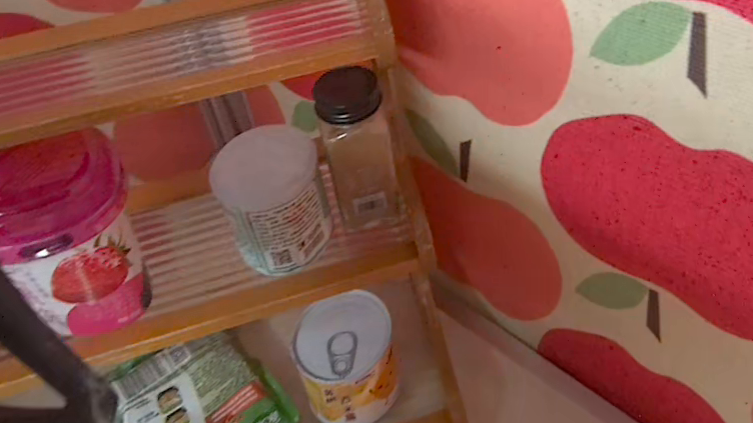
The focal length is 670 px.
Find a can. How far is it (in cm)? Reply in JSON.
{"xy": [344, 336], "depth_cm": 50.8}
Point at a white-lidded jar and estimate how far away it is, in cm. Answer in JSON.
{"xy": [264, 181], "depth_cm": 43.0}
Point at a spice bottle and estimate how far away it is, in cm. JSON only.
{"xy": [351, 115], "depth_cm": 42.5}
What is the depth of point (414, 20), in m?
0.495
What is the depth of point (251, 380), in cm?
53.5
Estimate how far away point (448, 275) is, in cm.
63.5
